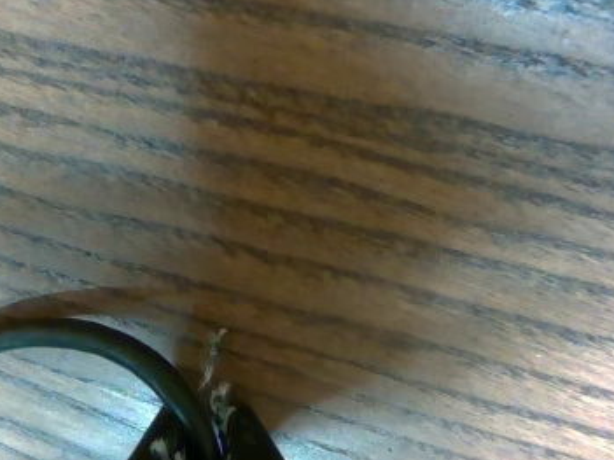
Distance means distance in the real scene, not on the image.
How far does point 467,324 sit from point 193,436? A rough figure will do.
4 cm.
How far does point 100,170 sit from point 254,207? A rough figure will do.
2 cm.
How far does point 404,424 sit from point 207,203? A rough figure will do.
5 cm.
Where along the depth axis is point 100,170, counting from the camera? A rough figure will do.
8 cm.
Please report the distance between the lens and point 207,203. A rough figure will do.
8 cm.
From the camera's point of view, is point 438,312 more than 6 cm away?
Yes.
